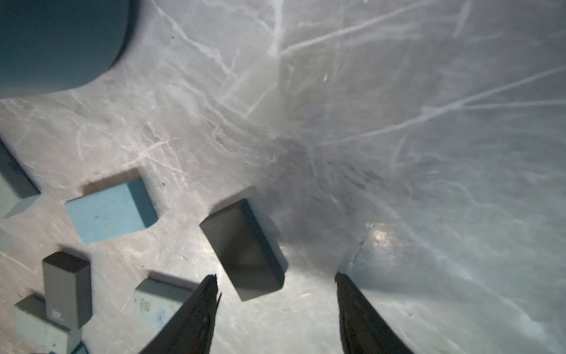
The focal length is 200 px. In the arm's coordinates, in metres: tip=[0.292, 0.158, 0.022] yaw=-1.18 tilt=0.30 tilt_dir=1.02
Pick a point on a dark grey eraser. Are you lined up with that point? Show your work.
Dark grey eraser: at (241, 248)
Going straight down, the gripper lands at: (278, 284)
Gap right in the picture: about -0.017 m
Gap up in the picture: about 0.016 m
Picture right, in the arm's axes = (cos(yaw), sin(yaw)) = (cos(-1.18), sin(-1.18)) = (0.381, -0.925)
Picture up, in the arm's axes = (-sin(yaw), cos(yaw)) = (0.925, 0.381)
Move = gap right * picture right + gap up * picture up = -0.017 * (0.381, -0.925) + 0.016 * (0.925, 0.381) = (0.008, 0.022) m
Goal = tip + move = (0.292, 0.158) + (0.008, 0.022) = (0.300, 0.180) m
Length of the move = sqrt(0.008^2 + 0.022^2) = 0.023 m
Lined up (within 0.02 m)? 0.023 >= 0.02, so no
